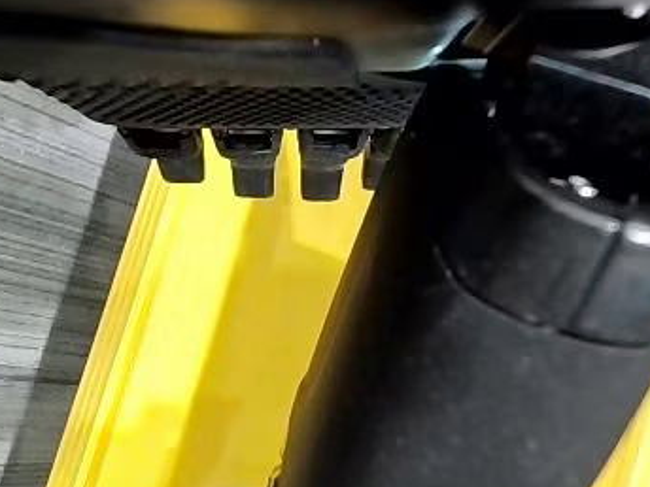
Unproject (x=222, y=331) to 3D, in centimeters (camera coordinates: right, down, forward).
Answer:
(-9.4, 8.0, 51.7)

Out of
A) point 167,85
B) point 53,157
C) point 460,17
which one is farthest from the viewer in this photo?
point 53,157

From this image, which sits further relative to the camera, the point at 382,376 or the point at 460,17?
the point at 382,376

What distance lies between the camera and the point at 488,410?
75mm

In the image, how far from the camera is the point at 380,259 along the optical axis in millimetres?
78

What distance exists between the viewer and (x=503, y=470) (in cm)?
7.9

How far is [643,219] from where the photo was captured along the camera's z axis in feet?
0.209

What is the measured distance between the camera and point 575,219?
64mm

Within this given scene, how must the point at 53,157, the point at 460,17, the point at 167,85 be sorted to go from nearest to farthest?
the point at 460,17
the point at 167,85
the point at 53,157

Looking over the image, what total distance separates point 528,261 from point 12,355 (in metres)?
0.654

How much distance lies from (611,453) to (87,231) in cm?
63.0

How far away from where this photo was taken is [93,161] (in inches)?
24.31

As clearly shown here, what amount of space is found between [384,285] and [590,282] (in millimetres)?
25

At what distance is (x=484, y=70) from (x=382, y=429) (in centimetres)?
4.9

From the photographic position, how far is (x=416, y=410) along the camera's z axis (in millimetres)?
78

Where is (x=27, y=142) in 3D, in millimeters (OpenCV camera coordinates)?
(-299, -101, 564)

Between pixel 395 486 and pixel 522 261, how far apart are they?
3.9cm

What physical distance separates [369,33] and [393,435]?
0.175 feet

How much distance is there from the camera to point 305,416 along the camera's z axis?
0.098 m

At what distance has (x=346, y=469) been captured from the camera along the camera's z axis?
0.282 ft

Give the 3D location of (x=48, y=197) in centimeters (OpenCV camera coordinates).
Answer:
(-29.1, -4.8, 59.1)

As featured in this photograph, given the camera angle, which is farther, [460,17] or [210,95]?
[210,95]

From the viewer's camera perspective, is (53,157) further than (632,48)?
Yes
